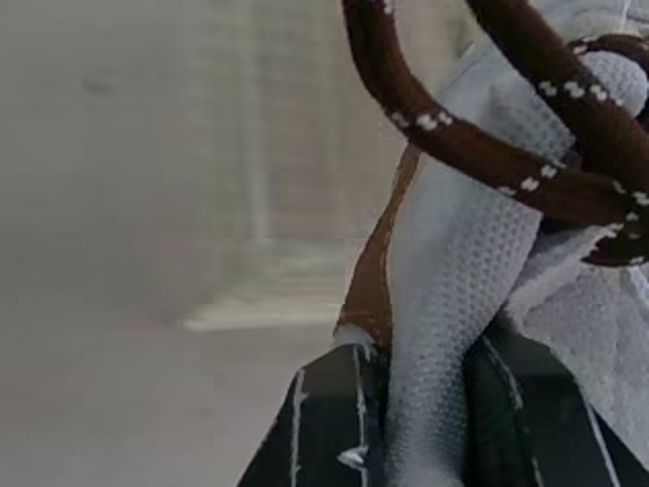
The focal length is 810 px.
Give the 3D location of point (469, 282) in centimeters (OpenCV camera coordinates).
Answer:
(1.4, 0.4, 7.8)

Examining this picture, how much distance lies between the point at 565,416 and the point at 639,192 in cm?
2.1

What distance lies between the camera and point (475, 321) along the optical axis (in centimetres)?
7.9

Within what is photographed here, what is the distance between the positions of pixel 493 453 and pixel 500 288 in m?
0.02

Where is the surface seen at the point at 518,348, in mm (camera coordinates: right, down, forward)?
(19, 10, 78)

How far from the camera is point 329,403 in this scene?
0.07 m

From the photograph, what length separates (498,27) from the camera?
68 mm

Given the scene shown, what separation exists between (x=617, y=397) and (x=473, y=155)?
5.4 cm

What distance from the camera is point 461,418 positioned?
0.250 ft

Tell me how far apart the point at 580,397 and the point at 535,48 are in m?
0.03

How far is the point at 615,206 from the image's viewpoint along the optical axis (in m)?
0.07

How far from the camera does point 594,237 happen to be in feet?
0.27

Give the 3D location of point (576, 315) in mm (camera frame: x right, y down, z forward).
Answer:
(33, 9, 104)

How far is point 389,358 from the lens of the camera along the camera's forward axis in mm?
84

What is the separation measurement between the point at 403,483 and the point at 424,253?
2.3 centimetres

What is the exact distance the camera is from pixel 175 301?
33.9cm

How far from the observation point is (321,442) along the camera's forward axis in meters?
0.07
